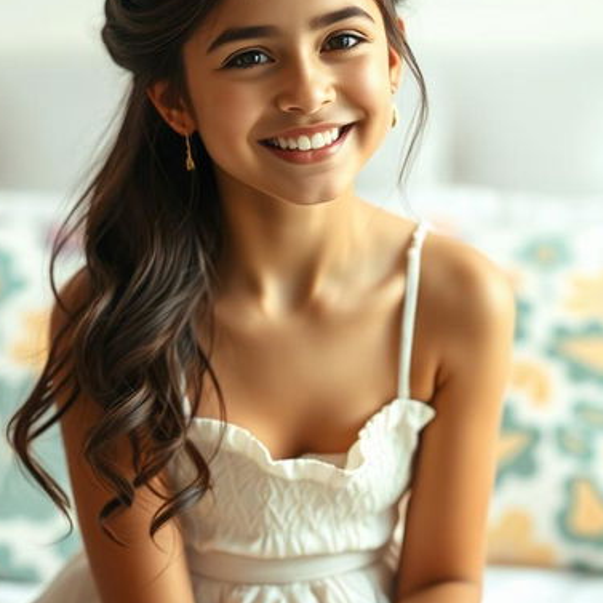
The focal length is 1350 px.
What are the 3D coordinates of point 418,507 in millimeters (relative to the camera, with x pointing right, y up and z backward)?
(115, -204, -1336)

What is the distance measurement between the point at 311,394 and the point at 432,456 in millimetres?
135

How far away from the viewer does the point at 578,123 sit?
2.14 metres

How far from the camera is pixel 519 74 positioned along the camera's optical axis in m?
2.16

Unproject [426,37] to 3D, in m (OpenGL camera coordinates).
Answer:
(0.21, 0.44, -2.26)

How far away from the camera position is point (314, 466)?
127 cm

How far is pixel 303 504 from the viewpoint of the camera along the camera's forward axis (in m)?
1.29

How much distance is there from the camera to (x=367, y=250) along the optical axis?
4.48ft

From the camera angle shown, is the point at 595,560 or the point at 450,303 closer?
the point at 450,303

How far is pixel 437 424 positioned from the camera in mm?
1331

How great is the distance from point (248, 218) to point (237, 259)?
0.05 m

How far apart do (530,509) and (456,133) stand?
26.4 inches

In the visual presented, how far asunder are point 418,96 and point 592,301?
1.55ft

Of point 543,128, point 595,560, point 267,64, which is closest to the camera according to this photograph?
point 267,64

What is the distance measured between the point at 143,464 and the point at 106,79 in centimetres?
102

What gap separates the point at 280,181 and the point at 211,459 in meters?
0.28

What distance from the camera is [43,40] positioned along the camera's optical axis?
2264 mm

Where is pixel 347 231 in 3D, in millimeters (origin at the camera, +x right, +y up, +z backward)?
(46, 71, -1359)

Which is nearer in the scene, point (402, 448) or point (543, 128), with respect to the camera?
point (402, 448)

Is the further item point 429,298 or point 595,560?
point 595,560

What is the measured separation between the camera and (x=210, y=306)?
1342 millimetres

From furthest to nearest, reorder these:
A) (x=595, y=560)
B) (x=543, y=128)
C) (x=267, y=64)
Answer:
(x=543, y=128), (x=595, y=560), (x=267, y=64)

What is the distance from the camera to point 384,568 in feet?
4.51
